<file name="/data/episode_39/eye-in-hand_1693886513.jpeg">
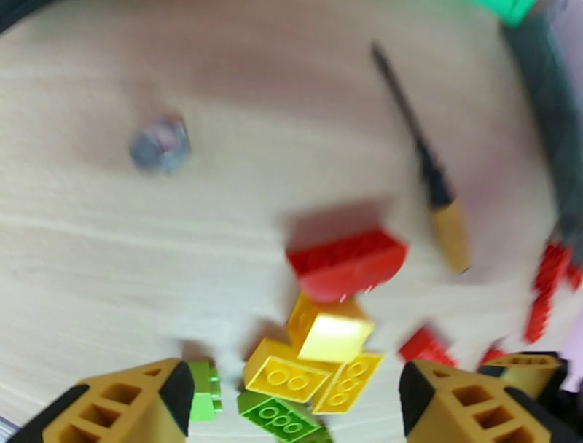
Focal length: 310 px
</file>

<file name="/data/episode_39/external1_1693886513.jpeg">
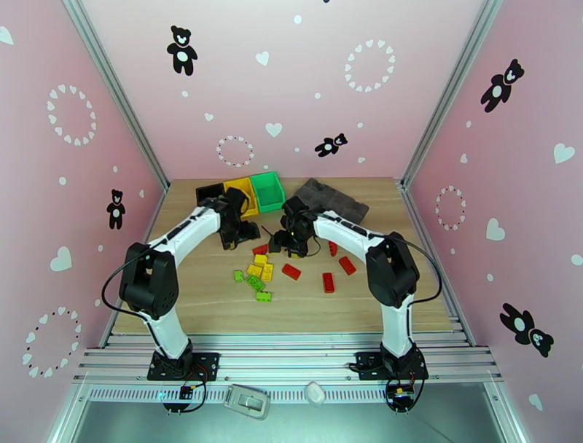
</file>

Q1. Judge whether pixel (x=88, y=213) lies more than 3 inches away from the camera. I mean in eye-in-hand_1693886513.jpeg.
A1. Yep.

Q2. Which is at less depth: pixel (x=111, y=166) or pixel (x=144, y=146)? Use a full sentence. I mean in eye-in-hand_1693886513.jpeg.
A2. Of pixel (x=111, y=166) and pixel (x=144, y=146), nearest the camera position is pixel (x=144, y=146).

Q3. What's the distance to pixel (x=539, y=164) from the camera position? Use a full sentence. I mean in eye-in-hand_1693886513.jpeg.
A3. Pixel (x=539, y=164) has a depth from the camera of 8.5 inches.

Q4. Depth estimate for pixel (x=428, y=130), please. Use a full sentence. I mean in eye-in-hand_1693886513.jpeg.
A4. The camera's distance to pixel (x=428, y=130) comes out to 6.9 inches.

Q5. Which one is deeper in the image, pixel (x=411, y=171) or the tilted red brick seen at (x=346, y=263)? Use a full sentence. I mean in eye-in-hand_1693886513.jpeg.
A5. Of the tilted red brick seen at (x=346, y=263) and pixel (x=411, y=171), the more remote from the camera is pixel (x=411, y=171).

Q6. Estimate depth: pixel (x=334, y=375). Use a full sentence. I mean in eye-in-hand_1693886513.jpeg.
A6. The depth at pixel (x=334, y=375) is 7.4 inches.

